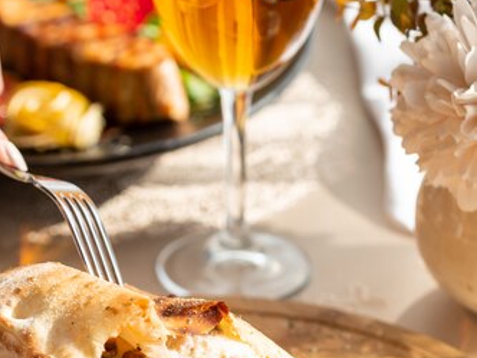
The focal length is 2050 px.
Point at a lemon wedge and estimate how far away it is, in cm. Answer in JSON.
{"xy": [52, 117], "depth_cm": 106.2}
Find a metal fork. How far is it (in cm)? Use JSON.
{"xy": [52, 187], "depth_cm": 90.3}
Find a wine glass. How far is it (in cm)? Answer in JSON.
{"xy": [236, 43], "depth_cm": 93.0}
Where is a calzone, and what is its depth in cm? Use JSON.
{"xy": [127, 347], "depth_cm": 82.3}
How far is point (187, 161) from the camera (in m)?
1.12
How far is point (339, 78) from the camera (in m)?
1.18
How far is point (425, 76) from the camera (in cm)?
88.2
